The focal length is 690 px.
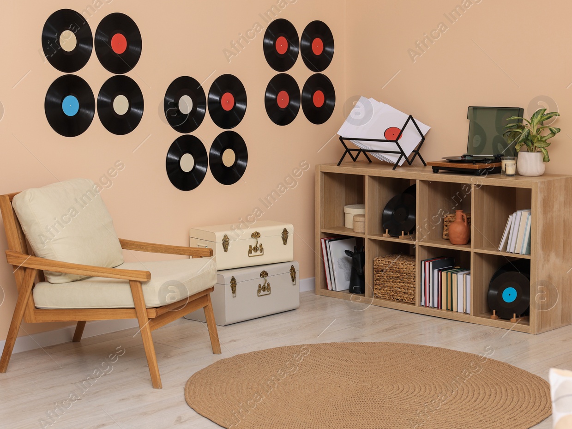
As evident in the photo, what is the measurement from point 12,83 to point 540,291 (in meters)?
2.95

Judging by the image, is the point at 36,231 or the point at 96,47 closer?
the point at 36,231

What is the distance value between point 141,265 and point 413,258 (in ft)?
5.89

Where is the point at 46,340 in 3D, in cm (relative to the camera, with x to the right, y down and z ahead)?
(-125, 66, 358)

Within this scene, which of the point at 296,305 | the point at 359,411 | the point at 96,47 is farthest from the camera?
the point at 296,305

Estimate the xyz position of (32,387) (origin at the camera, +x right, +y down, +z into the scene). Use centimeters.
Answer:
(-111, 76, 300)

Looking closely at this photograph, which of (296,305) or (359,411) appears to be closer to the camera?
(359,411)

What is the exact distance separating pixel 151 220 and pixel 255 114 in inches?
40.2

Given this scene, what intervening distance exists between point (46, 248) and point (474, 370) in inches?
78.9

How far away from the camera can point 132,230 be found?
392cm

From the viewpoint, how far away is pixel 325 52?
4867 mm

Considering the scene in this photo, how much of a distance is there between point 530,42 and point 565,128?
0.55 metres

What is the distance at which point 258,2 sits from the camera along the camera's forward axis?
4.42m

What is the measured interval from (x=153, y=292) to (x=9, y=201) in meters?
0.82

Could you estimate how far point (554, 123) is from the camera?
4033 millimetres

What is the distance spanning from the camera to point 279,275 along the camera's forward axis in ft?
13.7

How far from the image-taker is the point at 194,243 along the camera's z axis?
4.11 metres

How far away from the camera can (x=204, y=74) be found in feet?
13.7

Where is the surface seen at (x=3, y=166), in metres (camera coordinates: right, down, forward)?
(-1.40, -0.24, 3.38)

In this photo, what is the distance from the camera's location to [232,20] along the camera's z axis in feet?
14.0

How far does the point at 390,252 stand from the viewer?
4589 mm

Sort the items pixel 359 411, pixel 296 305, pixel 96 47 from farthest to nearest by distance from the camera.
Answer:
pixel 296 305
pixel 96 47
pixel 359 411

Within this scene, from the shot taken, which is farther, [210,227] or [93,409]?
[210,227]
